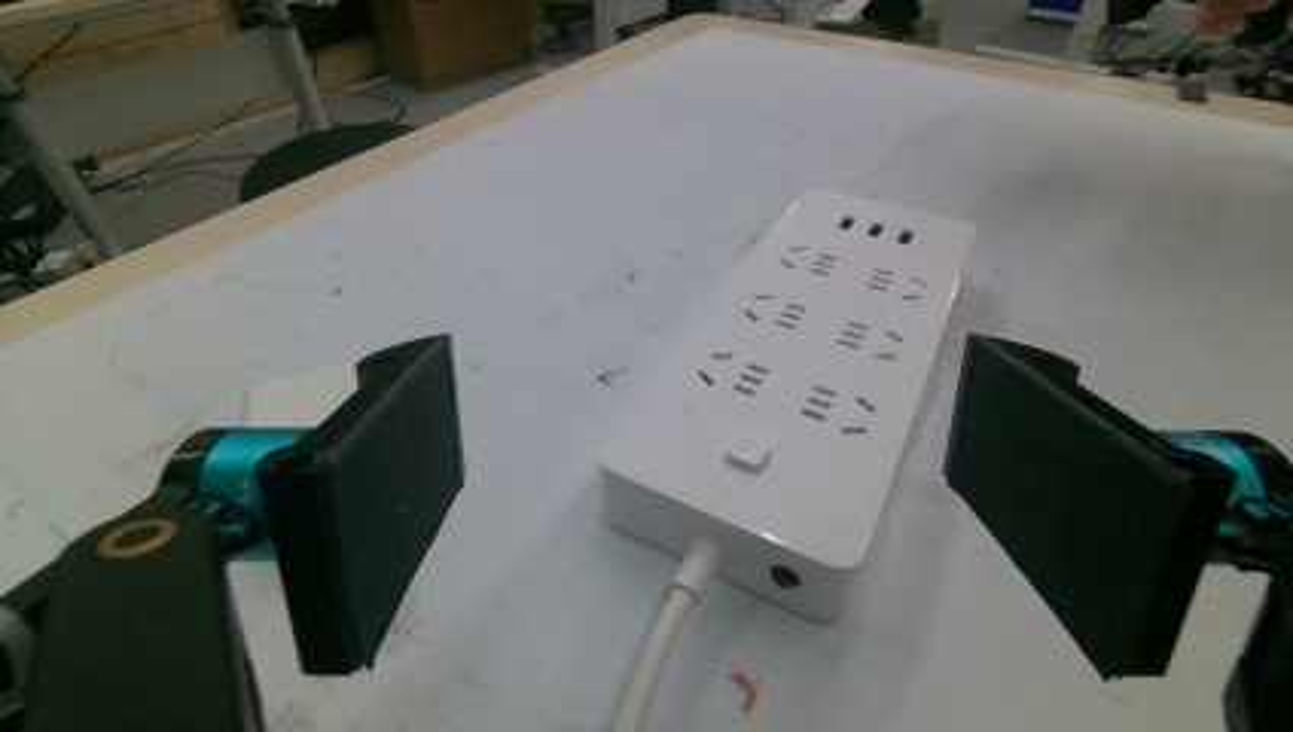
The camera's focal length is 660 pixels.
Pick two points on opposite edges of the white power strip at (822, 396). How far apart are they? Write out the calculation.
Physical span ≈ 8.1 cm
Edges: (688, 348), (906, 427)
Span in the image = √((906 - 688)² + (427 - 348)²) = 232 px
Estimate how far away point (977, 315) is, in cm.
31.1
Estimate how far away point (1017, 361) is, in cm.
9.1
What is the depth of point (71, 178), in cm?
135.2
